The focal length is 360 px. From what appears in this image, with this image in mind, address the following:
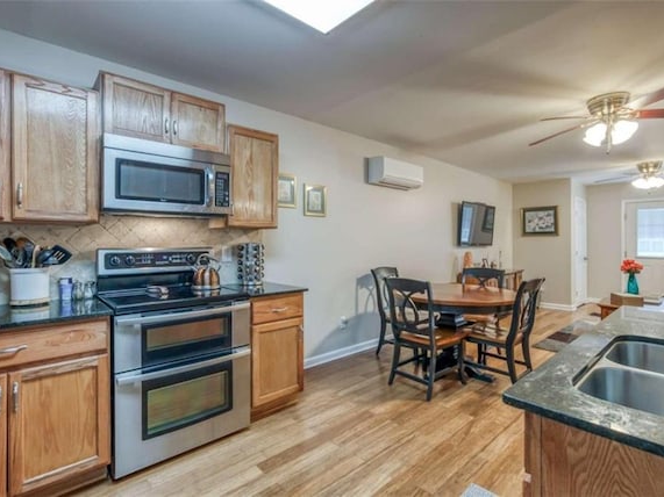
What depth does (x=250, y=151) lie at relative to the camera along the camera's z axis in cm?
267

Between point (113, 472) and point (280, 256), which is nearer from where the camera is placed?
point (113, 472)

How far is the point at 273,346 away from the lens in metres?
2.52

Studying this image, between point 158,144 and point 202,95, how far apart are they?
802mm

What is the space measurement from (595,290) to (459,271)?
3.48m

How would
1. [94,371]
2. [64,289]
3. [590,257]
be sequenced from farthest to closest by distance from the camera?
[590,257]
[64,289]
[94,371]

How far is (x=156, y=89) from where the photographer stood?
222 cm

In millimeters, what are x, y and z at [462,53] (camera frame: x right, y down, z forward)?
(802, -1200, 2210)

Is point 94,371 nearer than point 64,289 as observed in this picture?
Yes

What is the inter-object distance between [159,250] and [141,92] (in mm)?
1009

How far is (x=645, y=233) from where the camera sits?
654 centimetres

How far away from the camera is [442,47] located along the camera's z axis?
6.99 feet

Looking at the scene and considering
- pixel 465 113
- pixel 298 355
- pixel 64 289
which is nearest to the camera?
pixel 64 289

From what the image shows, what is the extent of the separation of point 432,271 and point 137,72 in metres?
4.10

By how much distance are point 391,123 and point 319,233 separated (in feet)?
4.25

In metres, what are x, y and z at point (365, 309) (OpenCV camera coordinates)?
(0.39, 0.70, 4.09)

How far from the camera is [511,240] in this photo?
7.01 meters

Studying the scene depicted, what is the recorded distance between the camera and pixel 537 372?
3.45ft

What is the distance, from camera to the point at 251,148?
8.79 ft

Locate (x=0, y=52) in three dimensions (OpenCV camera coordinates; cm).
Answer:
(-184, -109, 199)

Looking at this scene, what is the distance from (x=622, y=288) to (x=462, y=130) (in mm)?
5333

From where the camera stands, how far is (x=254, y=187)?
270 cm

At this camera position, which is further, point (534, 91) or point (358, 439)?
point (534, 91)
